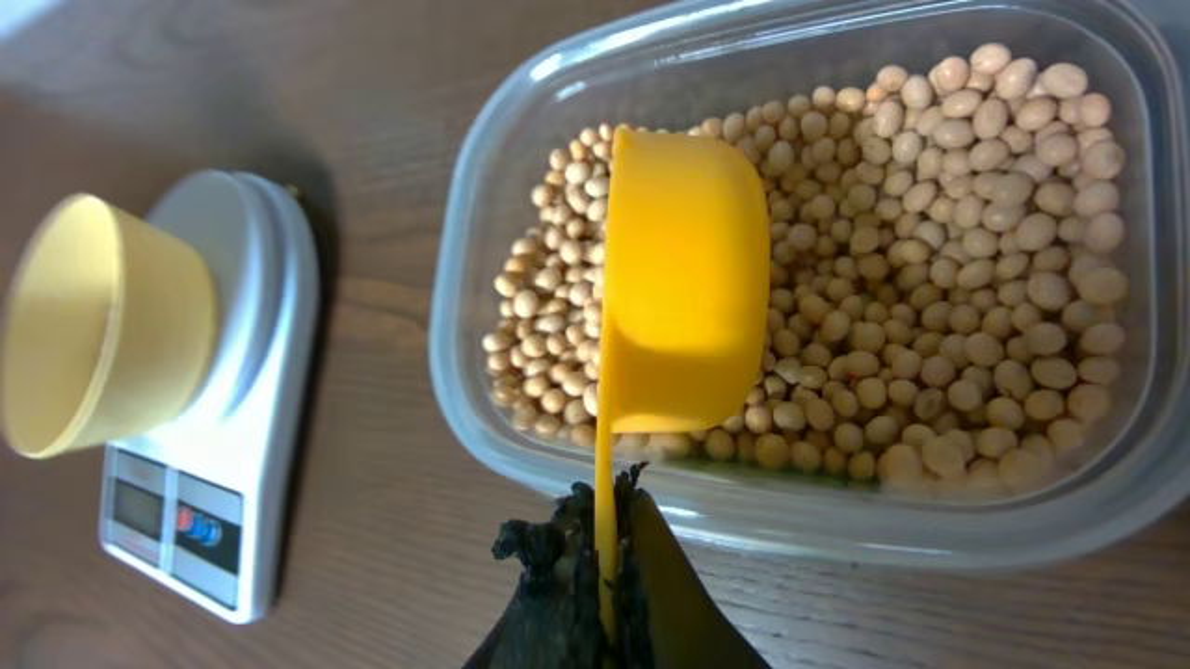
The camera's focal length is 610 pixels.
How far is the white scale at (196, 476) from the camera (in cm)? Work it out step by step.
True size: about 21.7 cm
Edges: (179, 592), (243, 173)
Size in the image = sqrt((243 - 179)^2 + (592 - 173)^2) = 424 px
Depth = focal length * true size / size in the image = 610 * 21.7 / 424 = 31.2 cm
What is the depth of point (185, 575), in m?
0.30
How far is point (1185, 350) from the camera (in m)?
0.09
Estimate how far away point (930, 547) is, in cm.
10.4
